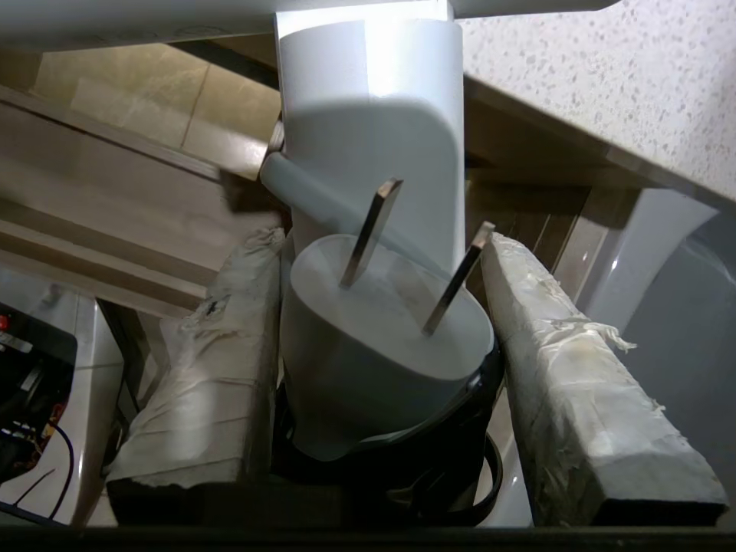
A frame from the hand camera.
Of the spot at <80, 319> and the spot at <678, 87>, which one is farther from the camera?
spot at <80, 319>
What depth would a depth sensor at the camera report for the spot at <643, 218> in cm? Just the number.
65.2
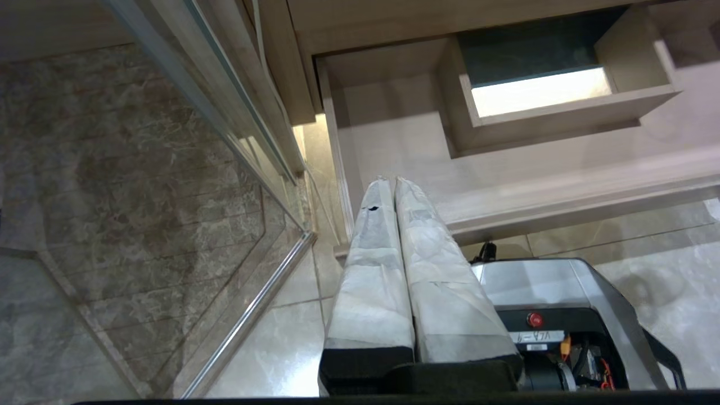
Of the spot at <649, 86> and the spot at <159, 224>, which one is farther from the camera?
spot at <159, 224>
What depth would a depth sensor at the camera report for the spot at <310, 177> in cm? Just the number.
101.3
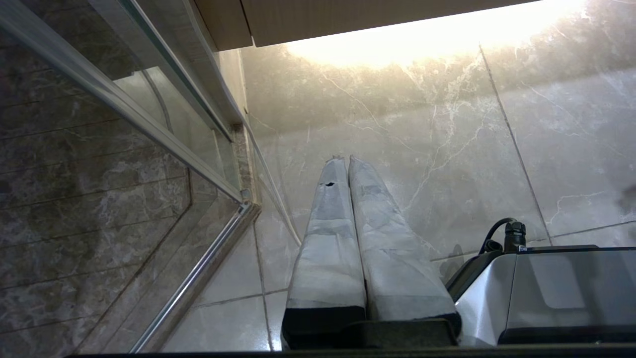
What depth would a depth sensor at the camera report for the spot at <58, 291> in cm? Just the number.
58.4
